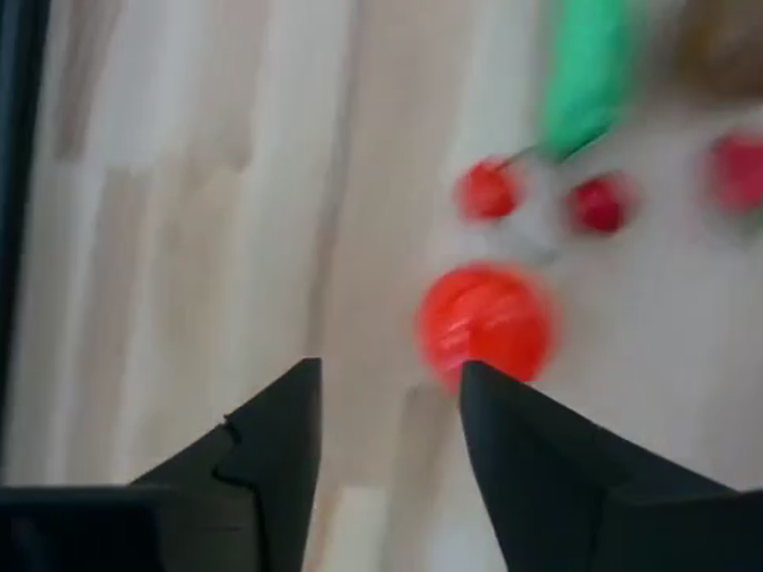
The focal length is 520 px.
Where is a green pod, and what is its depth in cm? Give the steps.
Position in the image: (593, 42)
Opposite edges: (548, 75), (630, 85)
Size in the image = √((630 − 548)² + (85 − 75)²) = 83 px
Actual size ≈ 3.1 cm
Depth = focal length × actual size ÷ size in the image = 520 × 3.1 ÷ 83 = 19.4 cm
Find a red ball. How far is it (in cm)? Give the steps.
Position in the image: (601, 197)
Opposite edges: (594, 179), (607, 234)
Size in the image = √((607 − 594)² + (234 − 179)²) = 57 px
Actual size ≈ 2.3 cm
Depth = focal length × actual size ÷ size in the image = 520 × 2.3 ÷ 57 = 21.0 cm
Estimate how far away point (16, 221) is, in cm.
22.5
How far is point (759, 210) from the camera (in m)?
0.21
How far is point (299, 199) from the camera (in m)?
0.23
